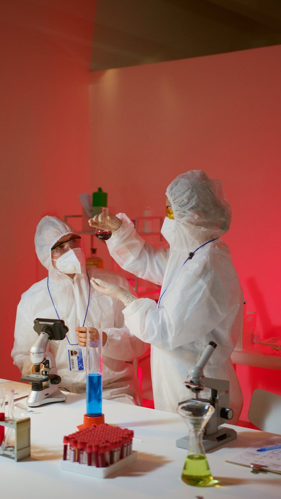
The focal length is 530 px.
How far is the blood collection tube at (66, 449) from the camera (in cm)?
157.4
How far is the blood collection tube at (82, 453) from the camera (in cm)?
154.7
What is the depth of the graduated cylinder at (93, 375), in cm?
182.0
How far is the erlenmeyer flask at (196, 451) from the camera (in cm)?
145.7
